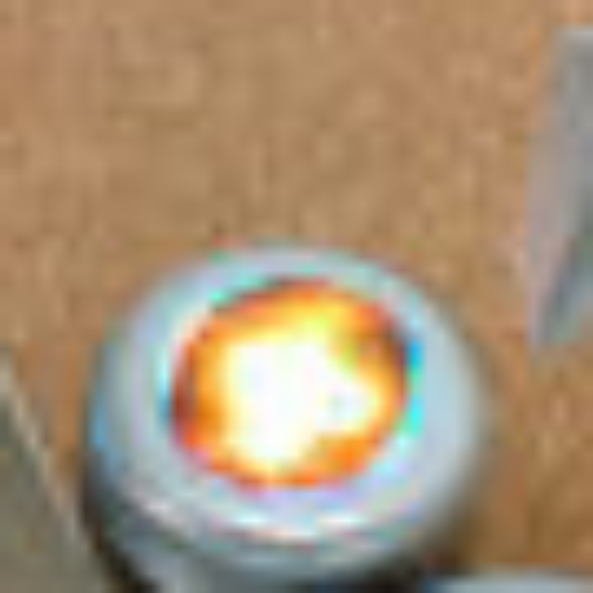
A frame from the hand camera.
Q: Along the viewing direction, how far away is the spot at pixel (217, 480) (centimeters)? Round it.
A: 22 centimeters.
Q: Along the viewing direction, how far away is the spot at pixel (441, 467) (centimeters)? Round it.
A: 22 centimeters.
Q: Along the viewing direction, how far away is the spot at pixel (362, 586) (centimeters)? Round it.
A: 22 centimeters.
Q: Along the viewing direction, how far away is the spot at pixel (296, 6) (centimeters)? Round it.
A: 36 centimeters.
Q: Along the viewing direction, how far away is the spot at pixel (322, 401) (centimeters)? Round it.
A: 22 centimeters.
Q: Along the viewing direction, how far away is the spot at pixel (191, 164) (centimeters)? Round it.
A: 32 centimeters.
